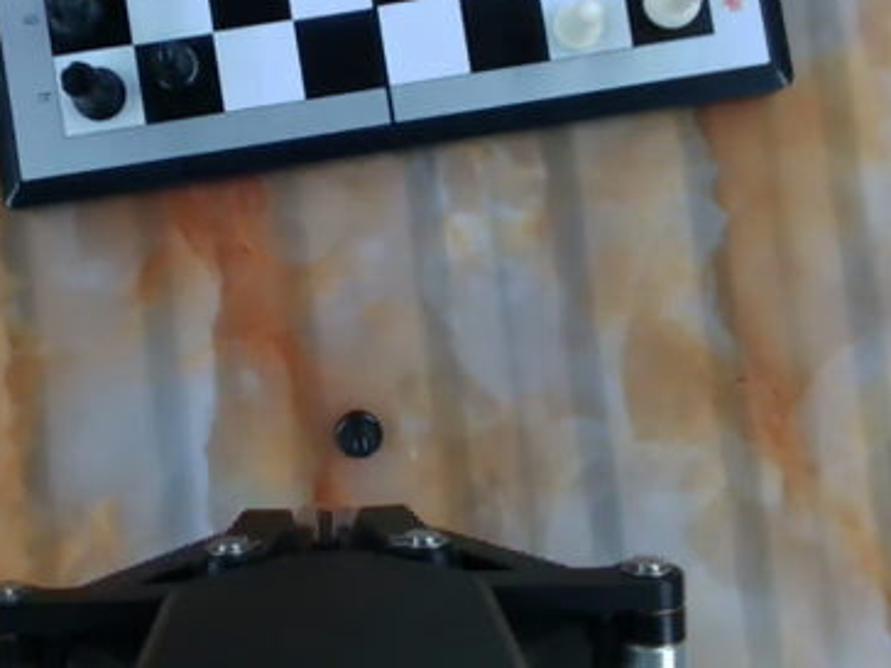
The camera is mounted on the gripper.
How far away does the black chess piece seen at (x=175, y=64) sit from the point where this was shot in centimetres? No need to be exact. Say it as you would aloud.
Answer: Twenty-nine centimetres.
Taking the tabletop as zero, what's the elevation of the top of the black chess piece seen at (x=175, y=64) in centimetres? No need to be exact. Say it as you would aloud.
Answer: Three centimetres.
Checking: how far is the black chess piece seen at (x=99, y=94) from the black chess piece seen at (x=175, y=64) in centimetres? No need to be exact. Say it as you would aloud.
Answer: Two centimetres.
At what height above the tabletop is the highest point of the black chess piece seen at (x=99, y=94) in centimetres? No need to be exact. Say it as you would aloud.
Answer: Four centimetres.
